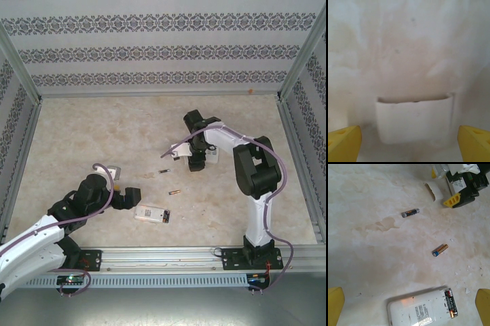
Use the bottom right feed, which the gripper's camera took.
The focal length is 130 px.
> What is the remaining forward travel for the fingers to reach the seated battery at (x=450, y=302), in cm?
About 9.7 cm along the axis.
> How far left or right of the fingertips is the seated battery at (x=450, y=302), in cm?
Just about 7.3 cm to the right.
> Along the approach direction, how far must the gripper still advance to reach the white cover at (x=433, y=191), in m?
0.302 m ahead.
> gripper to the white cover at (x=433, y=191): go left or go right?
Right.
